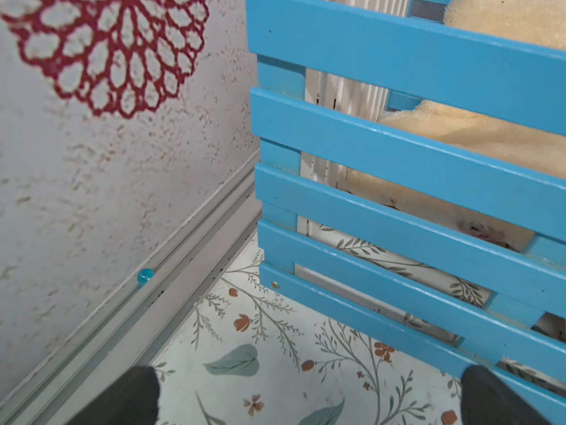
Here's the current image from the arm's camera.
<question>Find the distance between point (539, 250) and the camera. Give it in inches. Digits only.</question>
<answer>4.7</answer>
<question>Tell me the distance between the camera and point (414, 84). Give it in inches. Digits only.</question>
<answer>4.1</answer>
<question>what depth is point (525, 59) at
Give it in inches. Digits only.</question>
<answer>3.3</answer>
<question>Is point (68, 123) less than 20 inches away from where the picture was taken? True or false?</question>
<answer>True</answer>
<question>Is point (456, 406) further back in the scene than point (467, 55)? True or false?</question>
<answer>True</answer>
<question>Checking: how far is point (414, 84) from point (525, 59) (inches)? Digits only.</question>
<answer>1.2</answer>
<question>Give an estimate of the distance between point (456, 406) and point (495, 99). Give it in inches. Digits only.</question>
<answer>6.4</answer>
